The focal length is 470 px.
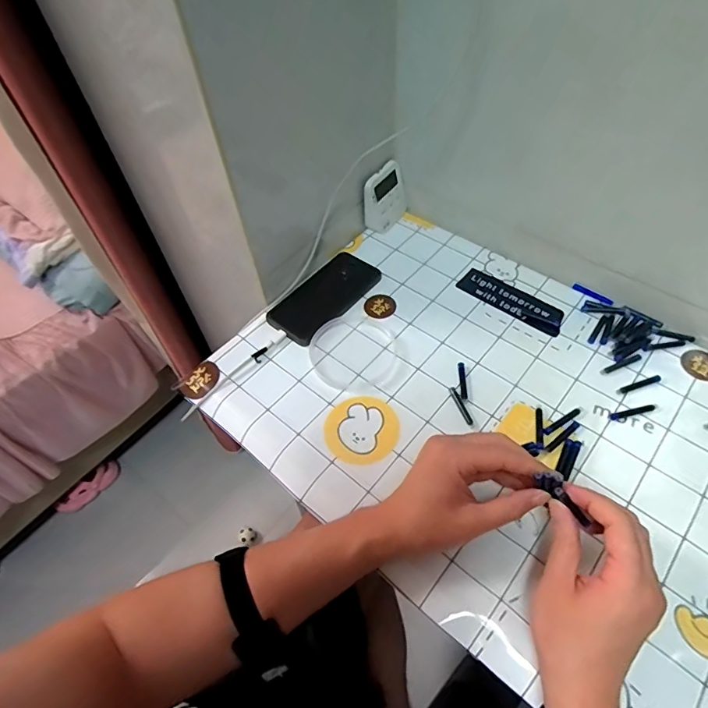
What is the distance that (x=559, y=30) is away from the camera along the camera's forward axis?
447 millimetres

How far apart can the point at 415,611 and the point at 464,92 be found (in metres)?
0.97

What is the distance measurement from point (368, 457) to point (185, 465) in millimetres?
1164

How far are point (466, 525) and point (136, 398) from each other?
95.1cm

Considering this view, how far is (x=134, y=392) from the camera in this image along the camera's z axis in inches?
43.09

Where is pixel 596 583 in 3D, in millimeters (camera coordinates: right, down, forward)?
(168, 159, 324)

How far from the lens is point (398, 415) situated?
0.50 metres

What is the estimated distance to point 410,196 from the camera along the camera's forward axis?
693 millimetres

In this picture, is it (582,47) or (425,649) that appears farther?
(425,649)

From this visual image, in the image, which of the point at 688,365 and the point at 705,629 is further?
the point at 688,365

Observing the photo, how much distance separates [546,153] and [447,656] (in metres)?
0.97

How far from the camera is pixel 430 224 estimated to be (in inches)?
27.33

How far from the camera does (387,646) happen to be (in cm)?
75.6

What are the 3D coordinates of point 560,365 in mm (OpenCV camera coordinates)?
(235, 13, 532)

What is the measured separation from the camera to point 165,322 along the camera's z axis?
42.70 inches

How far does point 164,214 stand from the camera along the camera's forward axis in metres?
0.80

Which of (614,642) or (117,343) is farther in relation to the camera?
(117,343)

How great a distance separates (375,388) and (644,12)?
0.42 metres

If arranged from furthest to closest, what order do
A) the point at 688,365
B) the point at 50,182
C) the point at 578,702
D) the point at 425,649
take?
the point at 425,649 → the point at 50,182 → the point at 688,365 → the point at 578,702

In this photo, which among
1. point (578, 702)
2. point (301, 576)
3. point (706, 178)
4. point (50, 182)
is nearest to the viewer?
point (578, 702)

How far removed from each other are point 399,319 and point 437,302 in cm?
5.7

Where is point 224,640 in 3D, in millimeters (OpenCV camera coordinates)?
(-99, 218, 355)

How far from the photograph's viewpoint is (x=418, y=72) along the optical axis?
22.07 inches
